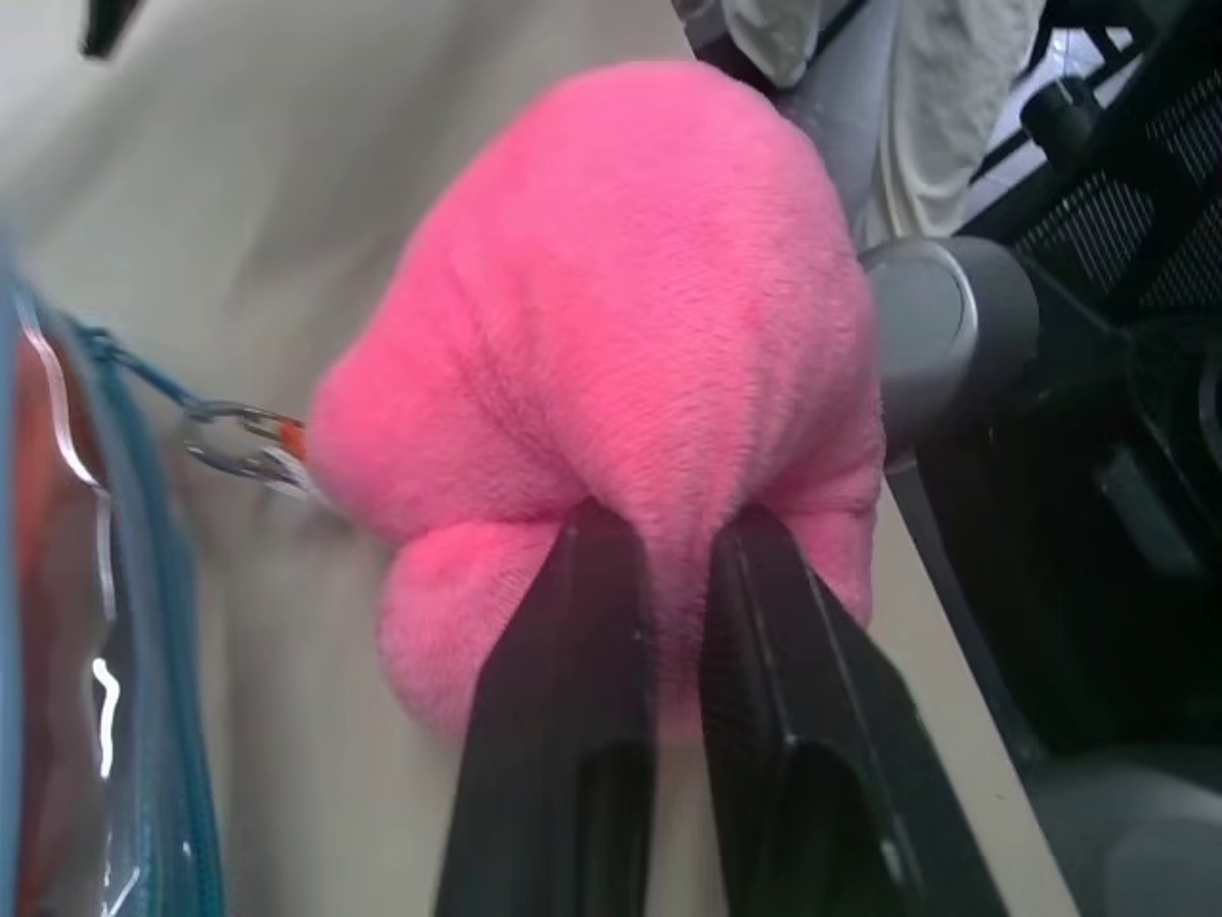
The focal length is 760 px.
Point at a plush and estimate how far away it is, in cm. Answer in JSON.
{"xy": [625, 316], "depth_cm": 8.4}
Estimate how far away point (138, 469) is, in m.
0.127
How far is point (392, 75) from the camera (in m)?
0.207
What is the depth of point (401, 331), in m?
0.104
